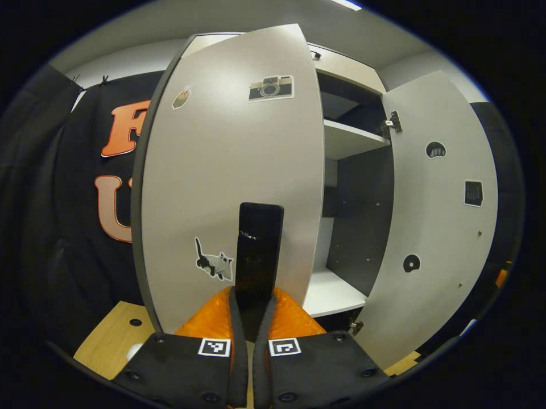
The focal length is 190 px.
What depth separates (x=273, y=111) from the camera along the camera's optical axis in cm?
16.4

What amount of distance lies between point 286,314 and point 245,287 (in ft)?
0.142

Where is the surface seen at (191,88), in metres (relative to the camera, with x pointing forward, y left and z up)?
(0.168, 0.095, 0.169)

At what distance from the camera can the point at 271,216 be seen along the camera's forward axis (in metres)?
0.130

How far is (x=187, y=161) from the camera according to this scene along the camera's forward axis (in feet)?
0.552

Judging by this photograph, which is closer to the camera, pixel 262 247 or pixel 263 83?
pixel 262 247

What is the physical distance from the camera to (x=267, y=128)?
165mm

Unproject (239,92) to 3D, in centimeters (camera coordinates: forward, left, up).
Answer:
(16.6, 3.2, 14.4)

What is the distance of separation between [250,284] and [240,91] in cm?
22.1

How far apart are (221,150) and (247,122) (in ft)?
0.139

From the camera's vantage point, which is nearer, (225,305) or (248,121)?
(225,305)

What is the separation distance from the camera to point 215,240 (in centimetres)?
16.6

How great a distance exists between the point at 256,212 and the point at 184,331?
0.102 metres

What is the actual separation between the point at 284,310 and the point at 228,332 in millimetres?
45

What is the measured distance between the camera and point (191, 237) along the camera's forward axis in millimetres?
167

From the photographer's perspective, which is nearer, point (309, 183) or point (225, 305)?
point (225, 305)

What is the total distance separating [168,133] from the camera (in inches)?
6.62

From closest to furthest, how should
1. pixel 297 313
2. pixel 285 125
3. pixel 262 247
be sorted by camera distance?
pixel 297 313 → pixel 262 247 → pixel 285 125

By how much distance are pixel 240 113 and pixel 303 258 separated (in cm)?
17.4

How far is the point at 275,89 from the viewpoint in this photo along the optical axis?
6.43 inches

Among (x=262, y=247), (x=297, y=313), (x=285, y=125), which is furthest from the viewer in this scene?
(x=285, y=125)

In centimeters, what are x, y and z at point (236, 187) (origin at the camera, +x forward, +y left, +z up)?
(16.6, 3.3, 1.9)

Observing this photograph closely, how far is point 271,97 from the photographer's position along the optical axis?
0.164 m
